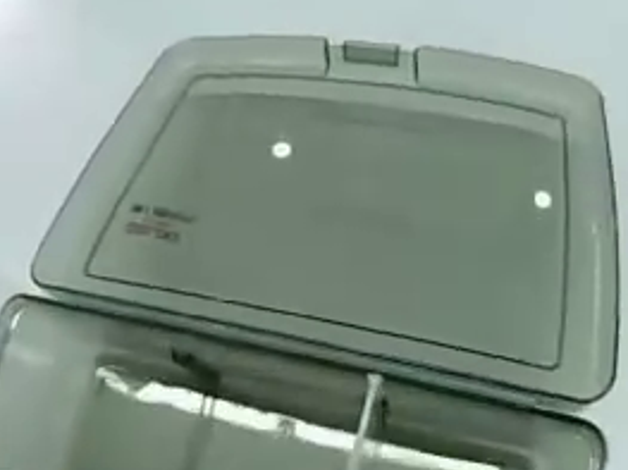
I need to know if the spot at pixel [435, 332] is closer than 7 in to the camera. yes
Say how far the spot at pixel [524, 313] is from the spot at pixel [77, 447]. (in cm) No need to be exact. roughly 15 cm
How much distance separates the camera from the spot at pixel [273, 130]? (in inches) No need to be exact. roughly 7 in
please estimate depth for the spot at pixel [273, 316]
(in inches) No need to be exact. roughly 5 in
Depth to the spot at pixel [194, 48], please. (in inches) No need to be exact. roughly 7 in
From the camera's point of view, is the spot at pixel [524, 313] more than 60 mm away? yes
